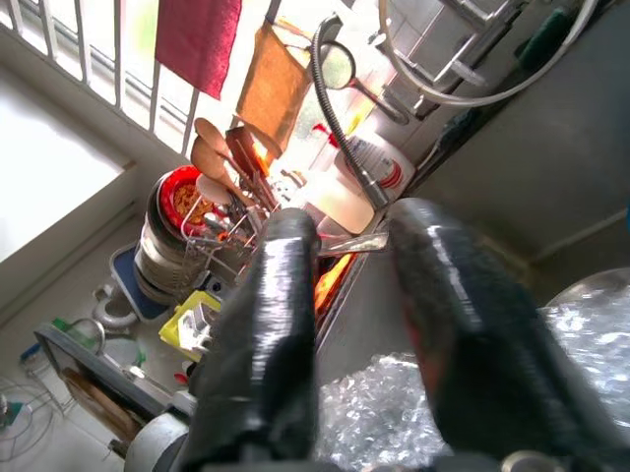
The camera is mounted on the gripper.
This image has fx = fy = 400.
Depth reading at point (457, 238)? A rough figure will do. 7 centimeters
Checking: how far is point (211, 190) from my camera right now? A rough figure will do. 78 centimeters
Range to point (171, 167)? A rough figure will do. 103 centimeters
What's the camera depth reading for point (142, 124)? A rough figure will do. 97 centimeters
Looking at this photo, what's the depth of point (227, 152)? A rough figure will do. 81 centimeters
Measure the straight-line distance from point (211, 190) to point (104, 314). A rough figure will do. 59 centimeters
